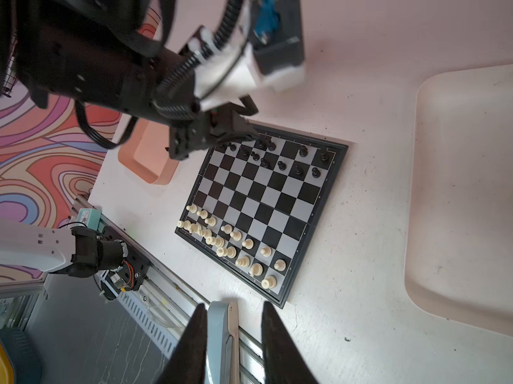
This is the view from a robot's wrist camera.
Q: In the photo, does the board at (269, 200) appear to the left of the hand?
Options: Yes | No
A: No
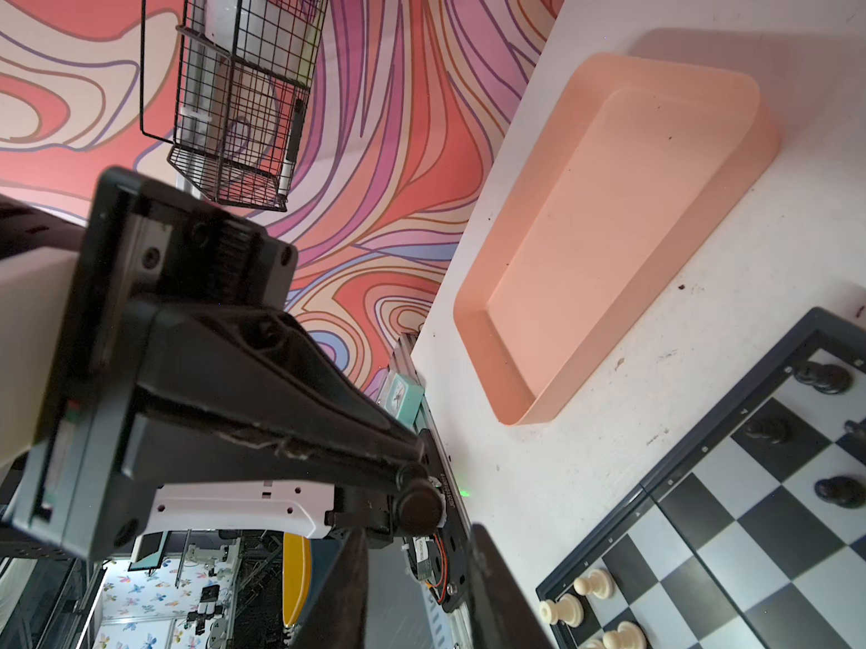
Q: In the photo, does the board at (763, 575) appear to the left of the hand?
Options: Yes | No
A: No
